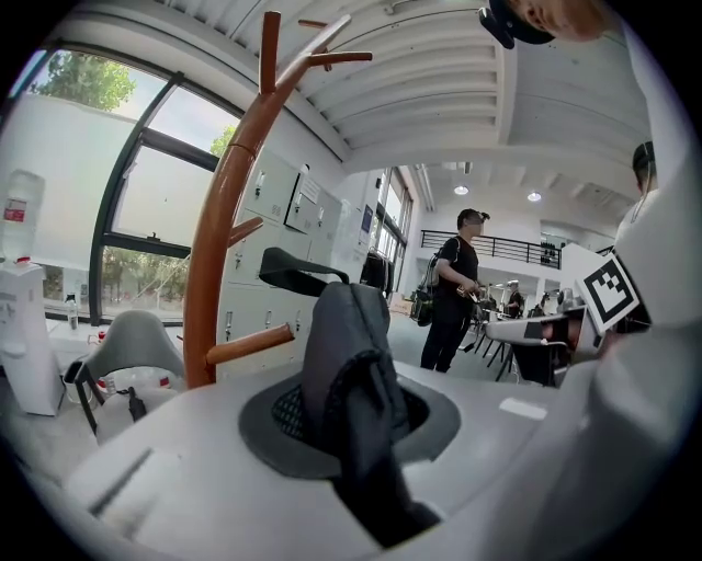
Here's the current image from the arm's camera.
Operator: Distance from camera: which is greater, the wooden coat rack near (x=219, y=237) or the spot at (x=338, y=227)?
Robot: the spot at (x=338, y=227)
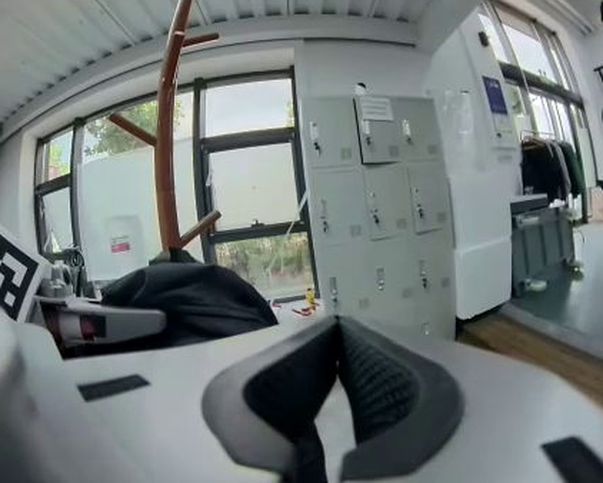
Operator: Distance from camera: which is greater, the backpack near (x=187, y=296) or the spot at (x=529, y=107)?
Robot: the spot at (x=529, y=107)
